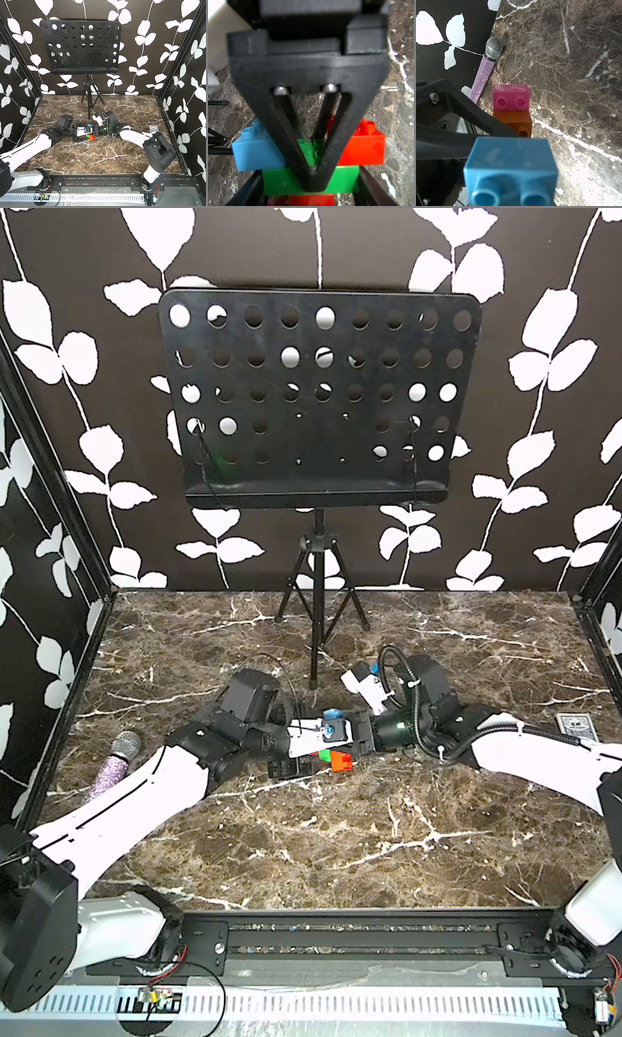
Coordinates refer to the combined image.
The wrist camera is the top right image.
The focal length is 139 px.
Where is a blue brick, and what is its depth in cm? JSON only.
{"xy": [510, 166], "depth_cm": 4.8}
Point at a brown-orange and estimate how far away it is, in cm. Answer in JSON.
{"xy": [515, 119], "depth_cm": 10.7}
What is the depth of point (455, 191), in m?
0.13
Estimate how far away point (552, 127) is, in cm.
24.5
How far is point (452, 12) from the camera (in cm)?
47.5
